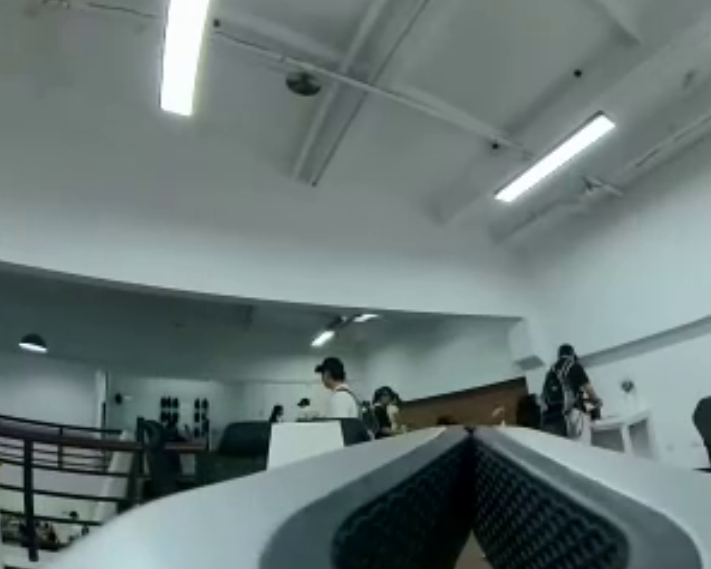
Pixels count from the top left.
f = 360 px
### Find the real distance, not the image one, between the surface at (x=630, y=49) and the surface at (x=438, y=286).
3.1 m

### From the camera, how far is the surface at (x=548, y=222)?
4.1 m

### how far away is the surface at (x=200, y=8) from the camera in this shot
1.5 m

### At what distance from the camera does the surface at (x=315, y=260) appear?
3.7 m

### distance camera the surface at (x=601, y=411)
3.4 m

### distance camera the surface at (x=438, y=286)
4.1 m

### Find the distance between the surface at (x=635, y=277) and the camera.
3.1 m

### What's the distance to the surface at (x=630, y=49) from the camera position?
1.9 m

